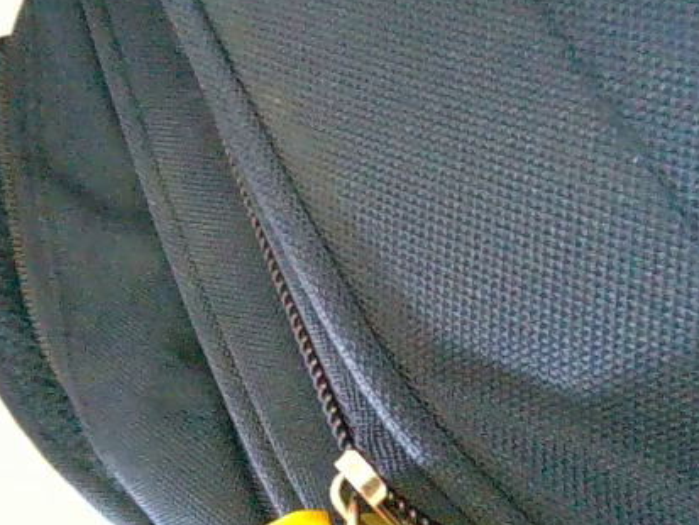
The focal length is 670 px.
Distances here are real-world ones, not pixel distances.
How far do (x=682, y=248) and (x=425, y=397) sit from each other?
0.037m

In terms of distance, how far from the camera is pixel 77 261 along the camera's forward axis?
0.509 ft

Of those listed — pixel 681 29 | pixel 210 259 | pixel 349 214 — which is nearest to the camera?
pixel 681 29

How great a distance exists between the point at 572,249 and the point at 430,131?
0.024 meters

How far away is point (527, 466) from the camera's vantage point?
0.082 m

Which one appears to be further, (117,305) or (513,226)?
(117,305)

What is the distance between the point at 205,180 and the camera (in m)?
0.125

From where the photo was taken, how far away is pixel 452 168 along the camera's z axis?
0.086 metres

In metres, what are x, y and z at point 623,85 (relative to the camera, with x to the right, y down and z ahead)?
(0.030, -0.020, 0.076)

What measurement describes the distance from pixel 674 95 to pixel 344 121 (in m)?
0.041

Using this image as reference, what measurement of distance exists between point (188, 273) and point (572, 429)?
0.074 metres

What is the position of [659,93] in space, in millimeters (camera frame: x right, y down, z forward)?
(34, -18, 75)

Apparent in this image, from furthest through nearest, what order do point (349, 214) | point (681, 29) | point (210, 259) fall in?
point (210, 259) → point (349, 214) → point (681, 29)

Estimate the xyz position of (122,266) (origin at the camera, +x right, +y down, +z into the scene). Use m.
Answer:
(-0.052, 0.001, 0.152)

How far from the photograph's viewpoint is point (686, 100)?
0.242ft

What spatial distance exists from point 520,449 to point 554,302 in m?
0.019

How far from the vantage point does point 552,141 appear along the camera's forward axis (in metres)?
0.080

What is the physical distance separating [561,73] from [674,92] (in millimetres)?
12

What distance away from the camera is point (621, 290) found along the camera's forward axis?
0.077 meters

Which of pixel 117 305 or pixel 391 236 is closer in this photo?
pixel 391 236

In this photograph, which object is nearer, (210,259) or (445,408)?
(445,408)

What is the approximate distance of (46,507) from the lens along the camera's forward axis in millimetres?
217

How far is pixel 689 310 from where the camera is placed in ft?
0.243
